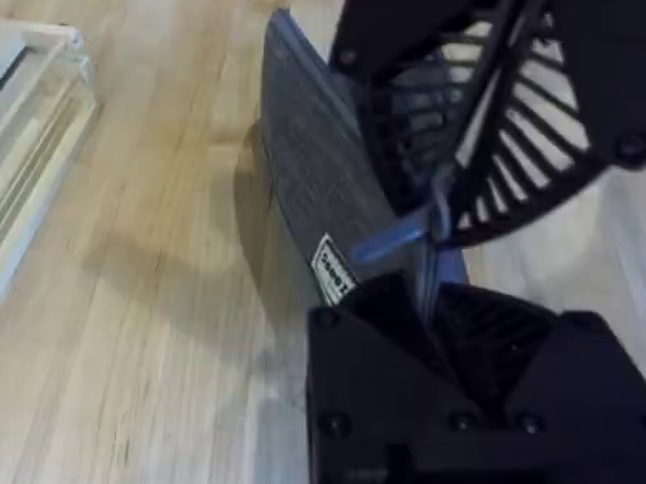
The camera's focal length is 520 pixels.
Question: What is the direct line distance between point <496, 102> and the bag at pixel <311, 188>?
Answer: 9.1 cm

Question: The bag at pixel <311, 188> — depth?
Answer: 21.7 cm

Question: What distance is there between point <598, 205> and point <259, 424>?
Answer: 26.5 cm

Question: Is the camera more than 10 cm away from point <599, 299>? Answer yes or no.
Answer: yes

